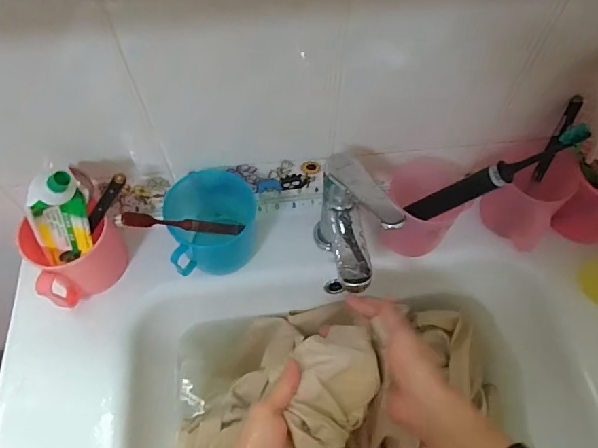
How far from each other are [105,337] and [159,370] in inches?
2.98

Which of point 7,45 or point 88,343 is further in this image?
point 88,343

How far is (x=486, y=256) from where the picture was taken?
1.938 ft

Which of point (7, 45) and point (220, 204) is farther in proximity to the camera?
point (220, 204)

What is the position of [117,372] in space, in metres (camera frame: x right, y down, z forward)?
(-0.209, 0.172, 0.524)

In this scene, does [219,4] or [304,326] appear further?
[304,326]

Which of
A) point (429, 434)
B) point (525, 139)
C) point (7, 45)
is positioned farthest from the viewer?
point (525, 139)

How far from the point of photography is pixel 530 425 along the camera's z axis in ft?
1.750

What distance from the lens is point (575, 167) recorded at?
0.524 metres

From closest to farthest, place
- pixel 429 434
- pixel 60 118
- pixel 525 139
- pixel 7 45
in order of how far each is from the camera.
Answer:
pixel 429 434, pixel 7 45, pixel 60 118, pixel 525 139

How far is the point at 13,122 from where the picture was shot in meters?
0.492

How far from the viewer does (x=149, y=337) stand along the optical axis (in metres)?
0.552

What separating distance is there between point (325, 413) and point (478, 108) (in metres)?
0.371

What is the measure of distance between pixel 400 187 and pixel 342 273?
0.212 metres

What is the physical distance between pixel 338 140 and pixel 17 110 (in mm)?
350

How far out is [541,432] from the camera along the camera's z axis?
0.523 metres

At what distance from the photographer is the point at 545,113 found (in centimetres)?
53.0

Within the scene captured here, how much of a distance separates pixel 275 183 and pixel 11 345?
362 mm

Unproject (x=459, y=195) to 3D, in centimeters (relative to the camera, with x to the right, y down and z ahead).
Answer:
(17.5, -3.2, 49.8)

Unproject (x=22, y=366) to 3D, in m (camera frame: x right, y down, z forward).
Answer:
(-0.308, 0.159, 0.507)

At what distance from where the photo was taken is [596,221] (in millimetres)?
567

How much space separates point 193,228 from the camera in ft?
1.697

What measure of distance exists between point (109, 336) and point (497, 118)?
20.61 inches
